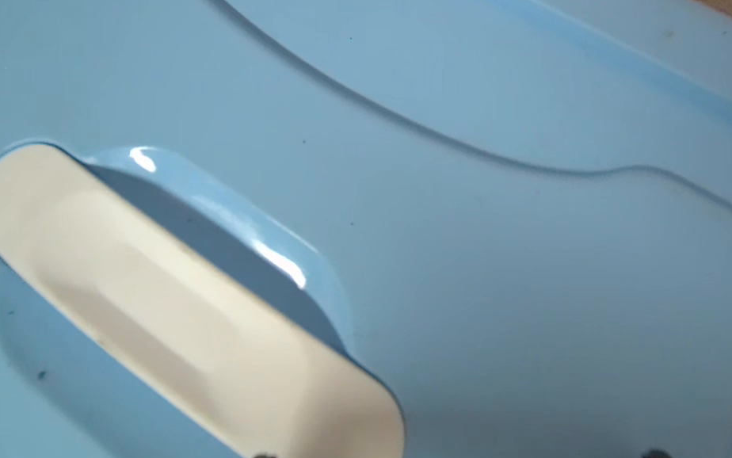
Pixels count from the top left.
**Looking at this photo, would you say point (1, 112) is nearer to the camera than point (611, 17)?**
no

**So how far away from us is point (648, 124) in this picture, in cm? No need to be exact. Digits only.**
11

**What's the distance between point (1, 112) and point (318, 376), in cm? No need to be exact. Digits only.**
10

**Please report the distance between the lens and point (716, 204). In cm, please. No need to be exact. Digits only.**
10

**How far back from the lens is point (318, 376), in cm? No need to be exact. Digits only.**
11

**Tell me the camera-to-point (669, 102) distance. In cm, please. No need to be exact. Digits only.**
11

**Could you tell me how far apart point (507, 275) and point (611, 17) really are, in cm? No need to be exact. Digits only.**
6

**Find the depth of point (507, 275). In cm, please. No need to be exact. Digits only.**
11

